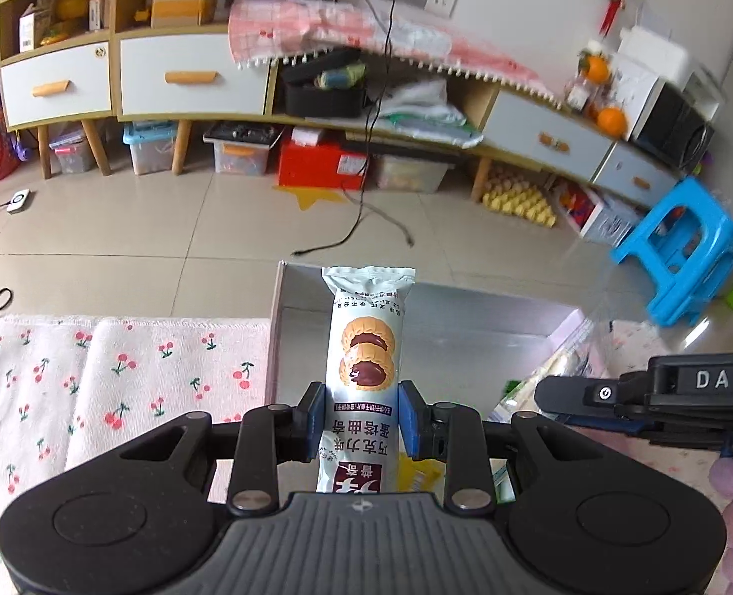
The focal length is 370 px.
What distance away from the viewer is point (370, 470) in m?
0.131

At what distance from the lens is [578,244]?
113.1 centimetres

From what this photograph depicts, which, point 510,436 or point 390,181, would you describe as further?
point 390,181

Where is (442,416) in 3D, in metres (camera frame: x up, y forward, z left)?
(-0.035, 0.106, -0.023)

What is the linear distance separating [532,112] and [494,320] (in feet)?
2.678

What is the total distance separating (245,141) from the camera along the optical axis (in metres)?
0.798

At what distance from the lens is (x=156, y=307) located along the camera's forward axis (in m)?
0.597

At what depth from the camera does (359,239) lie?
837 mm

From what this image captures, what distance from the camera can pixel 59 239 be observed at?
627 millimetres

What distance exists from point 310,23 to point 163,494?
0.848m

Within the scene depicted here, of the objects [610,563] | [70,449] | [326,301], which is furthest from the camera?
[326,301]

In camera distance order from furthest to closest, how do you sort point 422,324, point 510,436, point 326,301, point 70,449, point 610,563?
point 422,324 > point 326,301 > point 70,449 > point 510,436 > point 610,563

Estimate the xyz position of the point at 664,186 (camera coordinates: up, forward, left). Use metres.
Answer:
(0.432, 1.039, -1.145)

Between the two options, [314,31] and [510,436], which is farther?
[314,31]

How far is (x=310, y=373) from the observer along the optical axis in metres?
0.221

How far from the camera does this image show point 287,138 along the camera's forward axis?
842mm

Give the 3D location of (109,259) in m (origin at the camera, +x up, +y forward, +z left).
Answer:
(0.082, 0.634, 0.530)

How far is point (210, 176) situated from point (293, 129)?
9.84 inches

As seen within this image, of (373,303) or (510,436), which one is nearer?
(510,436)

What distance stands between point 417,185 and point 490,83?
0.362 metres

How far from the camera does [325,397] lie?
14.6cm

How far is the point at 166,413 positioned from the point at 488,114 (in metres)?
0.939

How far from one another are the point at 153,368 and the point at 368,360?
138 mm
